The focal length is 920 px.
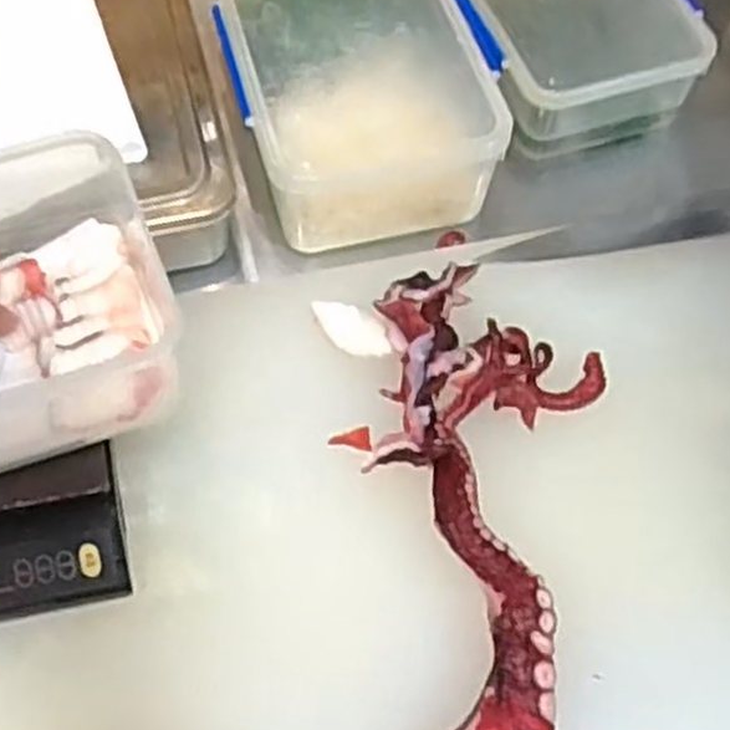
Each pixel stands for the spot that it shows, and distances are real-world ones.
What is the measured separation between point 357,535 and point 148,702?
14.6cm

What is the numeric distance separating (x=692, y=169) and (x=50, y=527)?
1.670 feet

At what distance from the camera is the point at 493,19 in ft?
2.26

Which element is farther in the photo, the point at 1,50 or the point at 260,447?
the point at 1,50

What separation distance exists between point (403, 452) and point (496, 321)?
113 mm

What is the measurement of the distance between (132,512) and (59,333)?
0.359ft

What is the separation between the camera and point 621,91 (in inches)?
26.67

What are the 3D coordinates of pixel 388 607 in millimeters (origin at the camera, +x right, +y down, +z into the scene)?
(13, 133, 499)

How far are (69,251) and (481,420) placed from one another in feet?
0.88

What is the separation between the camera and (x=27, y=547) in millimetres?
475

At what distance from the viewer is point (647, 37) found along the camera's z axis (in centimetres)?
68.2

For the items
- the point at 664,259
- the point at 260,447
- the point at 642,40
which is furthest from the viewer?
the point at 642,40

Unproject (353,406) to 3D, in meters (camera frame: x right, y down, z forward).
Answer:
(-0.007, 0.025, 0.557)

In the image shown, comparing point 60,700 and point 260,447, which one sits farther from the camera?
point 260,447

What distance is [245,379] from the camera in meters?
0.56

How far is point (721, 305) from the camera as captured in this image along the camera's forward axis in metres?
0.60

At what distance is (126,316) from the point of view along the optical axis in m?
0.52

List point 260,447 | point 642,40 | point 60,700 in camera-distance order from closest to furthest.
point 60,700 → point 260,447 → point 642,40

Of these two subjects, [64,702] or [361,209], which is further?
[361,209]

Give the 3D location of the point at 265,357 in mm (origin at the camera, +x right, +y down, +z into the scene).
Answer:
(-62, -4, 571)

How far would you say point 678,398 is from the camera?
56.0 cm

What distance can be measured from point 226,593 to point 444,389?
7.01 inches

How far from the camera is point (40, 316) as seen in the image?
1.708ft
